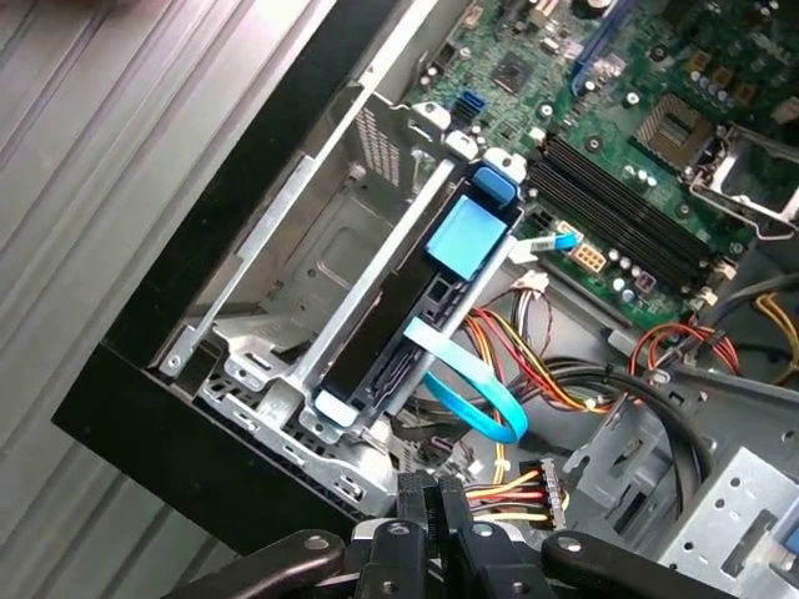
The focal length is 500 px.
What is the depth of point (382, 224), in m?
0.343
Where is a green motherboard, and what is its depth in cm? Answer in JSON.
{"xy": [714, 56], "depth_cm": 32.6}
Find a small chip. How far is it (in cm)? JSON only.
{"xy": [512, 74], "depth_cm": 32.6}
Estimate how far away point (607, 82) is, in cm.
32.8
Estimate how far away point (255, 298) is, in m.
0.311
